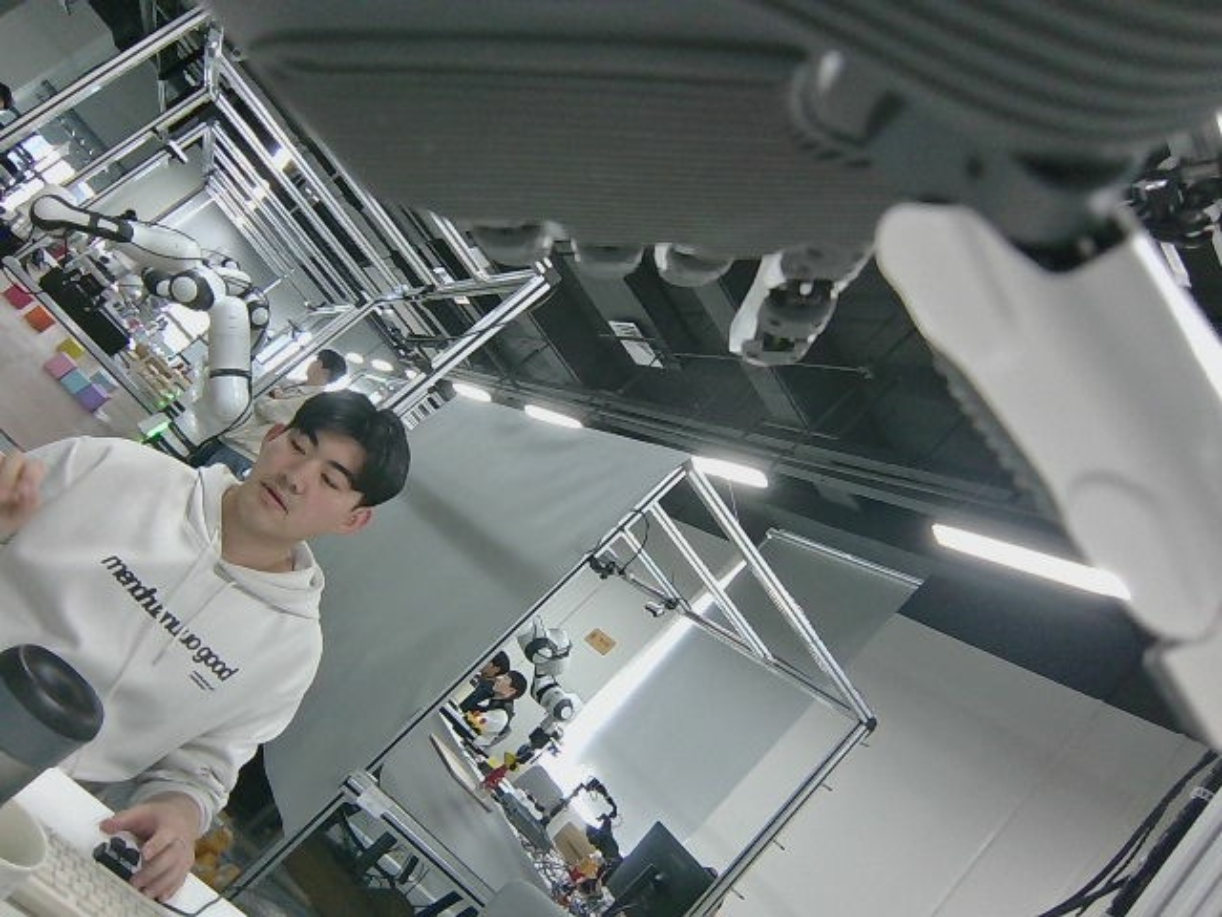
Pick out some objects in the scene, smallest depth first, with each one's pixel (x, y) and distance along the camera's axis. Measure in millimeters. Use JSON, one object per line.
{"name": "dark gray tumbler", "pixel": [48, 709], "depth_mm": 519}
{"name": "white cup", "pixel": [23, 843], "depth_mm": 653}

